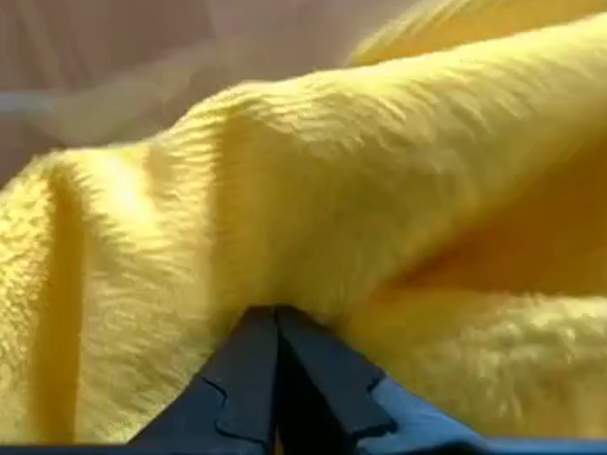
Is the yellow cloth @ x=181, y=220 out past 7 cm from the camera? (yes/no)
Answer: yes
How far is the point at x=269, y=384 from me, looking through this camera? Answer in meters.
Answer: around 0.072 m
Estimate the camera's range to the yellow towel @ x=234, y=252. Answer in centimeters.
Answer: around 9.9 cm
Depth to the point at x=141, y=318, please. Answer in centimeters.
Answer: around 9.3 cm
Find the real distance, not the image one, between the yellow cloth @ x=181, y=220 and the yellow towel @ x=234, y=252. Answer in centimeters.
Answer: around 1.1 cm
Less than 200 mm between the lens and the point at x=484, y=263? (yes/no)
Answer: yes
